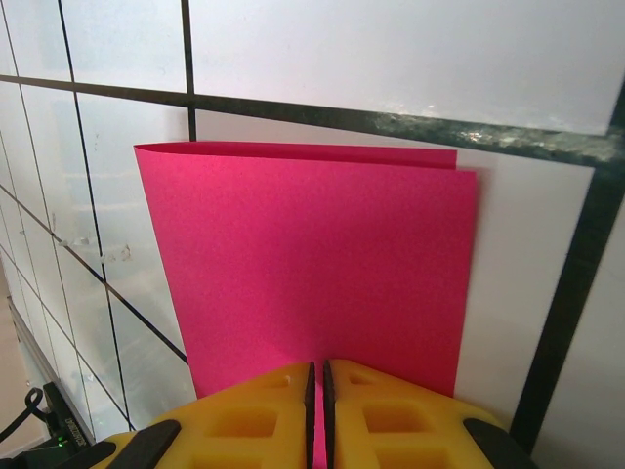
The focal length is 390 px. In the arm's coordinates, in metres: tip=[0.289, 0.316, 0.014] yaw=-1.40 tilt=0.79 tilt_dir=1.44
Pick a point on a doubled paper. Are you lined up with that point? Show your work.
Doubled paper: pixel (312, 265)
Where the gripper would land if it went straight down: (324, 378)
Gap right in the picture ~ 0.000 m
Gap up in the picture ~ 0.029 m
Picture right, in the arm's axes = (cos(yaw), sin(yaw)) = (cos(-1.40), sin(-1.40)) = (0.170, -0.985)
Picture up, in the arm's axes = (-sin(yaw), cos(yaw)) = (0.985, 0.170)
Move = gap right * picture right + gap up * picture up = 0.000 * (0.170, -0.985) + 0.029 * (0.985, 0.170) = (0.029, 0.005) m
Goal = tip + move = (0.289, 0.316) + (0.029, 0.005) = (0.318, 0.321) m
Distance to move = sqrt(0.029**2 + 0.005**2) = 0.029 m
Lined up (within 0.02 m)? 0.029 >= 0.02, so no
